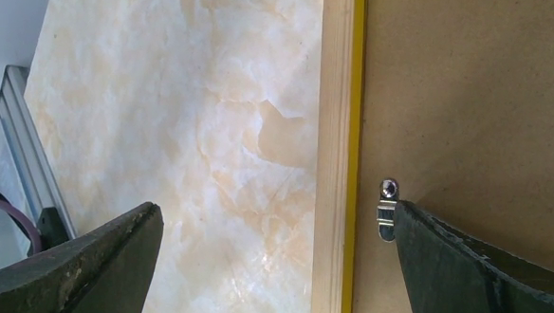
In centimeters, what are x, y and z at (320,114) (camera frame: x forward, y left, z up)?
(18.0, -1.9, 1.9)

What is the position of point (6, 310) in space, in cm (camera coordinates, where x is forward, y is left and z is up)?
(6.7, 4.4, -2.5)

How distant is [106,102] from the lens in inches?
13.23

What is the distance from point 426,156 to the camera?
0.481 feet

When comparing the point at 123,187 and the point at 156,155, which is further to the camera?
the point at 123,187

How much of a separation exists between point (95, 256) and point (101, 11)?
0.299 meters

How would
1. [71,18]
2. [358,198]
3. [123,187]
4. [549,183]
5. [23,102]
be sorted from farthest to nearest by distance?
[23,102], [71,18], [123,187], [358,198], [549,183]

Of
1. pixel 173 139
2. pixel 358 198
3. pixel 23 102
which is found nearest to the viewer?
pixel 358 198

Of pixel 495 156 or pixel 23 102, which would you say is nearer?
pixel 495 156

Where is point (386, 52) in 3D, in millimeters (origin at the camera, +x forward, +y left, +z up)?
(157, -42, 40)

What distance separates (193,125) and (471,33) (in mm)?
170

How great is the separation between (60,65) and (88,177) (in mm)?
121

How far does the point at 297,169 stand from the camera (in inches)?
7.89

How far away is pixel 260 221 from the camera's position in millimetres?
219

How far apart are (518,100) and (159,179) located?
0.226 m

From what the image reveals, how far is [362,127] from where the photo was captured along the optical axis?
0.540ft

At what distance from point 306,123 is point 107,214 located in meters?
0.222

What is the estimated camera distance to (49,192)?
0.424m

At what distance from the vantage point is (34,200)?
44.6 cm

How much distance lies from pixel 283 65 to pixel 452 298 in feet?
0.453

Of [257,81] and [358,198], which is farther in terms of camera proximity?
[257,81]

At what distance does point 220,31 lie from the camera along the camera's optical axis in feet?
0.778

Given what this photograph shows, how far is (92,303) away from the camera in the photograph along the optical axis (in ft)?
0.313
